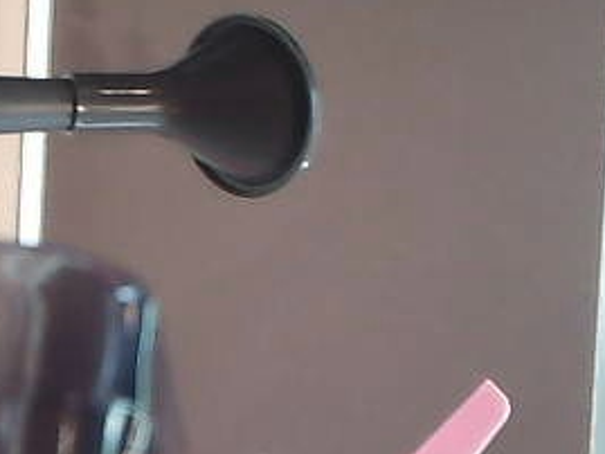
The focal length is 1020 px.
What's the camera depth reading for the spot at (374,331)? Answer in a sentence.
As far as I can tell, the spot at (374,331) is 56.7 centimetres from the camera.
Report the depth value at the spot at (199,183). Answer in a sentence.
The spot at (199,183) is at a depth of 58.9 centimetres.
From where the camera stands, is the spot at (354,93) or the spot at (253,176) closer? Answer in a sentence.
Between the spot at (354,93) and the spot at (253,176), the one that comes first in depth is the spot at (253,176).
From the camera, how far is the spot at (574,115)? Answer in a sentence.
The distance between the lens and the spot at (574,115) is 52.6 centimetres.
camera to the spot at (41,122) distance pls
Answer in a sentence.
The range from the camera to the spot at (41,122) is 26.2 centimetres.
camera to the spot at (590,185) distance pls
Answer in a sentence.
In this image, the depth of the spot at (590,185) is roughly 52.8 centimetres.
